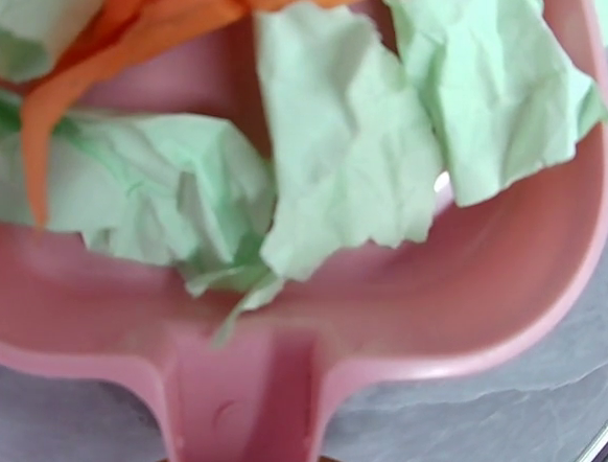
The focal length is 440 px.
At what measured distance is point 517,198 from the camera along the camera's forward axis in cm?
8.5

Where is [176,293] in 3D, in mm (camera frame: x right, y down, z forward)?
(-25, 12, 82)

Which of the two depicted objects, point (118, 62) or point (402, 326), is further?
point (402, 326)

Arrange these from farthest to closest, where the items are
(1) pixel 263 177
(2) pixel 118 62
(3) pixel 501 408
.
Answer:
1. (3) pixel 501 408
2. (1) pixel 263 177
3. (2) pixel 118 62

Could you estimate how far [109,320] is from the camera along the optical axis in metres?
0.070

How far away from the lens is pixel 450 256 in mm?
89

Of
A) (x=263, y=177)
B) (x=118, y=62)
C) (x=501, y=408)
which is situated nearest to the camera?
(x=118, y=62)

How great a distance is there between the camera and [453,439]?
0.367 feet

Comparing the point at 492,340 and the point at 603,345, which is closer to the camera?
the point at 492,340

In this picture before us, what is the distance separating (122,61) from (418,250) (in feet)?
0.222

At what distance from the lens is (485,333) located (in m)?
0.066

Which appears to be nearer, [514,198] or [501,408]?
[514,198]

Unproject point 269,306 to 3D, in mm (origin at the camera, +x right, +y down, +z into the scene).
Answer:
(-6, 13, 76)

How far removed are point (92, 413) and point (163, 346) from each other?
0.057 metres

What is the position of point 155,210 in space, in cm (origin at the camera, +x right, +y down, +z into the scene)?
(-2.5, -0.4, 7.2)

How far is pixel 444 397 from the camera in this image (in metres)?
0.109

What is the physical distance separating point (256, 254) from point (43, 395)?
7.4 centimetres

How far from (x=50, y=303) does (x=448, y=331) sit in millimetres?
72

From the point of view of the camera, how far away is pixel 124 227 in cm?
7.2

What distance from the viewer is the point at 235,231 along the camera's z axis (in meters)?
0.074

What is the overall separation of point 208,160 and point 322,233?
0.023m

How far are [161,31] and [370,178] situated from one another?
42 millimetres

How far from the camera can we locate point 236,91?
0.079m
